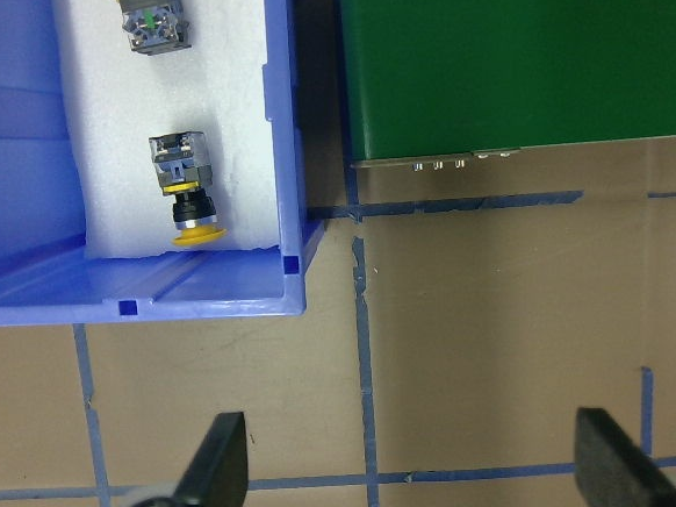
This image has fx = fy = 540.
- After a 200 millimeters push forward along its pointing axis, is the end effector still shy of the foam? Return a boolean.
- True
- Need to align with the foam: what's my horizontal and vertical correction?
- Left 189 millimeters and up 127 millimeters
